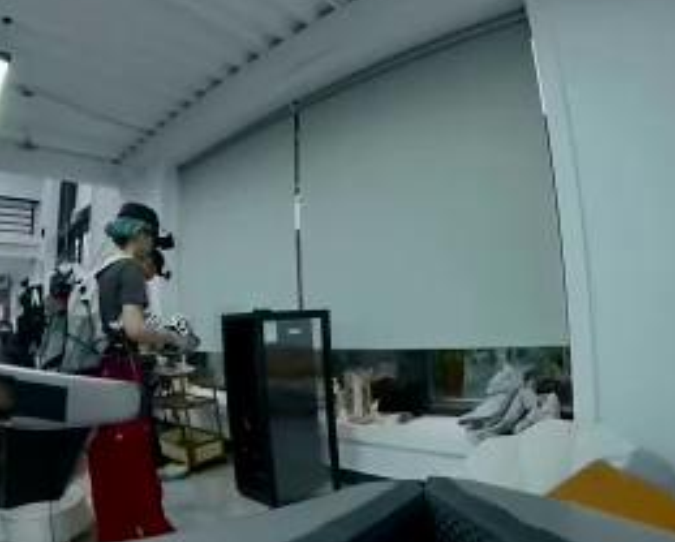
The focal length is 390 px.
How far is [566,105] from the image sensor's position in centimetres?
144.4

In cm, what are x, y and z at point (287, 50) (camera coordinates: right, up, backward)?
(-38.7, 149.7, -255.6)

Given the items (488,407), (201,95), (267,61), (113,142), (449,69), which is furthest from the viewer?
(113,142)

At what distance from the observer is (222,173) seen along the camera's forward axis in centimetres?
347.5

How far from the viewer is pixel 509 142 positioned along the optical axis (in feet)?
5.89

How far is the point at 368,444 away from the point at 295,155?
2.01 metres

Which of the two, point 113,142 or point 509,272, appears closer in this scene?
point 509,272

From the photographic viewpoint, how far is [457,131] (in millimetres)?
1997

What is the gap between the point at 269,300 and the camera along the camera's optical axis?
2948 mm

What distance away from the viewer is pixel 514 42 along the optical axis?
1789 millimetres

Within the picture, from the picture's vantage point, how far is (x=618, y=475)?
0.94 meters

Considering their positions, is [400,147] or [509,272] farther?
[400,147]

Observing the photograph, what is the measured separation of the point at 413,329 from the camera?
6.982 feet

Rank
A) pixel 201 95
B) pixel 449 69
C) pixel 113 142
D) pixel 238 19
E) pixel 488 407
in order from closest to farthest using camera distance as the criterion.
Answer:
1. pixel 488 407
2. pixel 449 69
3. pixel 238 19
4. pixel 201 95
5. pixel 113 142

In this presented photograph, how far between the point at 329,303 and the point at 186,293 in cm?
188.1

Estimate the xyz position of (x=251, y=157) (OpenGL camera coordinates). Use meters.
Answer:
(-0.715, 0.914, -3.207)

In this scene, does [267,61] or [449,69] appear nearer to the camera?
[449,69]

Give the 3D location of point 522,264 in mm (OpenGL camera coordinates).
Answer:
(878, 36, -1729)

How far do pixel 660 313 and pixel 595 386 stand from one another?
40.1cm

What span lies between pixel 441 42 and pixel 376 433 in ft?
7.45

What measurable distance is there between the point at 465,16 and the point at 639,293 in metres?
1.74

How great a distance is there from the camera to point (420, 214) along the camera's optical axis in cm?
212.3

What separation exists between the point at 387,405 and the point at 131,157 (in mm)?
3828
